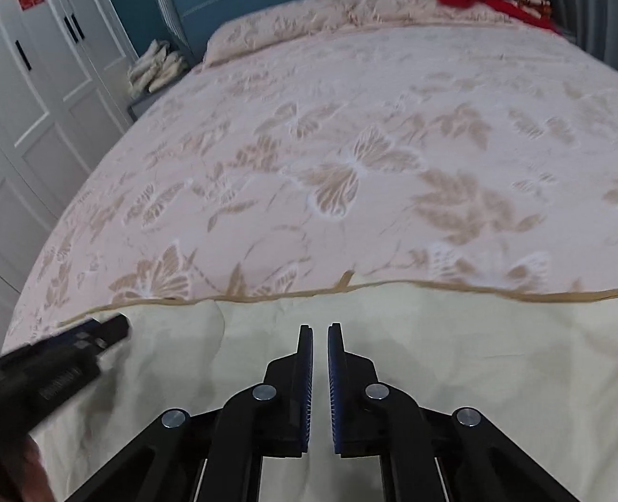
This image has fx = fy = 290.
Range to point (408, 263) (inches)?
9.0 inches, roughly.
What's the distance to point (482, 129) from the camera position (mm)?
Maybe 315 millimetres.
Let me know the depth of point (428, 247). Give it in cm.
Roughly 23.3 centimetres.
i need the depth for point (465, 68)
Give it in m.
Roughly 0.462 metres.
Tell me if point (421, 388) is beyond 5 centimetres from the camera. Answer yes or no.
Yes.
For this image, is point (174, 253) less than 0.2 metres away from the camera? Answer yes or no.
No.
